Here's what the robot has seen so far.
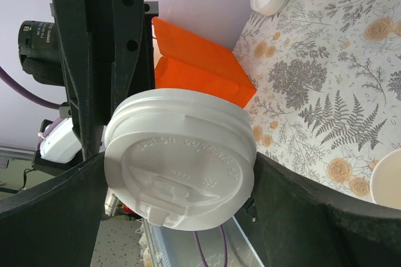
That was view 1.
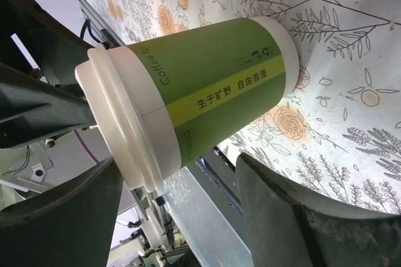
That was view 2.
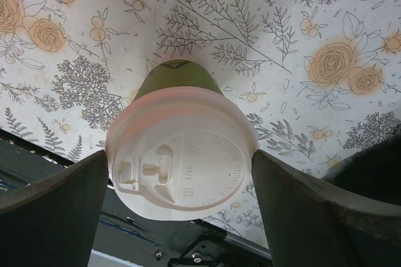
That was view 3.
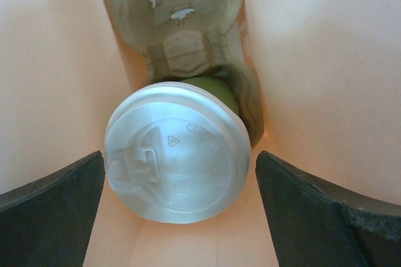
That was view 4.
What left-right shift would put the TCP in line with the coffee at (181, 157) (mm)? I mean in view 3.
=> Right: 1 mm.
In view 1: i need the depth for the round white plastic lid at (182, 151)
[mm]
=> About 113 mm.
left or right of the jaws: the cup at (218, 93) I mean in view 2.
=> Right.
